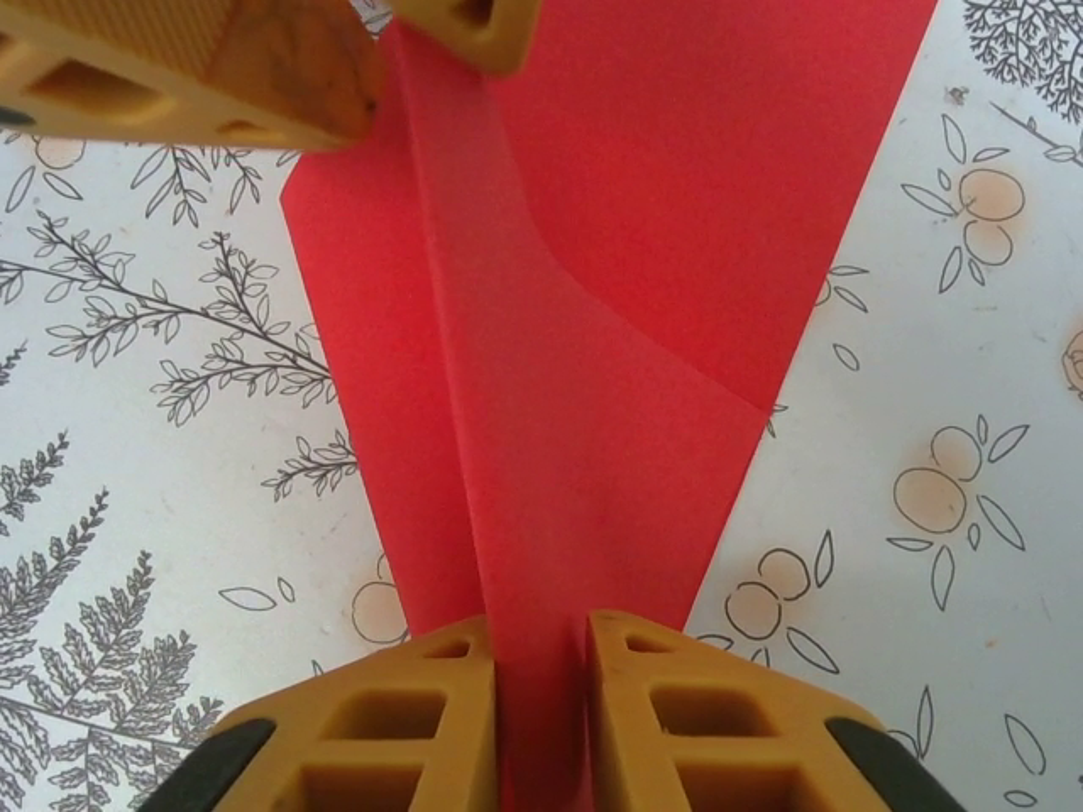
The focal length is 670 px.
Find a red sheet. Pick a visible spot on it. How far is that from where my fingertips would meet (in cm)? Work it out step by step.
Where the fingertips would meet: pixel (547, 647), depth ≈ 9.4 cm
Red sheet: pixel (566, 263), depth ≈ 11.8 cm
Ahead = object depth - fingertip depth = 11.8 - 9.4 = 2.4 cm
Right of the fingertips ≈ 0.3 cm
Down from the fingertips ≈ -5.9 cm
Distance = sqrt(ahead^2 + right^2 + down^2) = sqrt(2.4^2 + 0.3^2 + (-5.9)^2) = 6.4 cm
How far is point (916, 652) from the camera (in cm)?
11.0
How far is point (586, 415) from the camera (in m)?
0.11
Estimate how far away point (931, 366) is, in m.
0.12
